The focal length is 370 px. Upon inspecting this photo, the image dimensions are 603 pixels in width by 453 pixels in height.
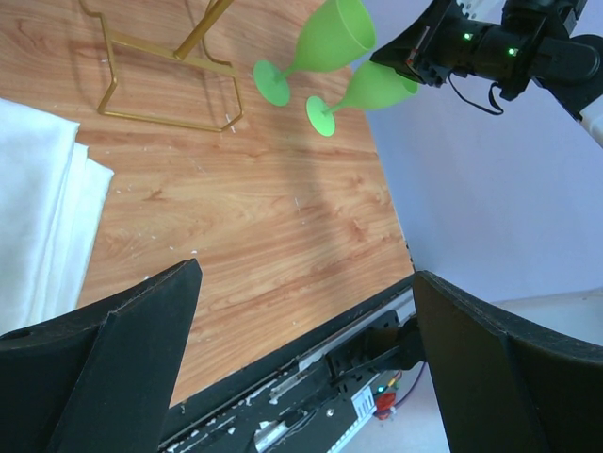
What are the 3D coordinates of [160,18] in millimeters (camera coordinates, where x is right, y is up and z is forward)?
(-179, 257, 444)

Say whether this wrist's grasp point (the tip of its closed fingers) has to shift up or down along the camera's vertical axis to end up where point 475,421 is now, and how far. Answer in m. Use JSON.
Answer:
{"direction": "down", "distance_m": 0.030}

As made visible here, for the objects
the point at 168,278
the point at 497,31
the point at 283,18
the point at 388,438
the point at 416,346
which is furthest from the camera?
the point at 283,18

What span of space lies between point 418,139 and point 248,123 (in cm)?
42.6

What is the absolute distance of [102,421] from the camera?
0.267 ft

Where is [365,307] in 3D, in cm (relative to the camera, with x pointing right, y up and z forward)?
(9.5, -12.7, 60.5)

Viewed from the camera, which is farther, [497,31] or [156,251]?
[497,31]

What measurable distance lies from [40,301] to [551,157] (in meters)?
0.760

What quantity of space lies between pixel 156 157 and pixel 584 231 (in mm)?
698

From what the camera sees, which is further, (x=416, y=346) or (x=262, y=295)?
(x=416, y=346)

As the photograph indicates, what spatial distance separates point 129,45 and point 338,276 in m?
0.400

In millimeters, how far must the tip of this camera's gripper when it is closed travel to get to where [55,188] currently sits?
254

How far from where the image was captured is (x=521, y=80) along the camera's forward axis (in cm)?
40.2

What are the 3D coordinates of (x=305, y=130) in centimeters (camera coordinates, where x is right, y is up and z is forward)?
(-0.3, 16.2, 60.4)

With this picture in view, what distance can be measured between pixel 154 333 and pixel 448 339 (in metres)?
0.088

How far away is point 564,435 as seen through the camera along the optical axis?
2.52 inches

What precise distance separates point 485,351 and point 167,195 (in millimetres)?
365

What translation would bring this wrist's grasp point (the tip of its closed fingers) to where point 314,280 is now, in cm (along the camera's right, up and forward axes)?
(1.1, -5.4, 37.9)

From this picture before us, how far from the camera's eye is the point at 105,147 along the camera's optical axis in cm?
35.5

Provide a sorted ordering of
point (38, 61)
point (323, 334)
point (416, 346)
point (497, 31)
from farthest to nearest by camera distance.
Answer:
point (323, 334) → point (416, 346) → point (497, 31) → point (38, 61)

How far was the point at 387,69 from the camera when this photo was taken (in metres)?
0.511

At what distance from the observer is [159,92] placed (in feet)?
1.366

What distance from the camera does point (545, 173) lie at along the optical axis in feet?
2.158

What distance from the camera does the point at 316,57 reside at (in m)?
0.482

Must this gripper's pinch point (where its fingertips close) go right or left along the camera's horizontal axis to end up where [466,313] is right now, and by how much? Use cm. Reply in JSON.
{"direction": "right", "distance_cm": 4.4}

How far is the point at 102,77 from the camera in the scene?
0.370m
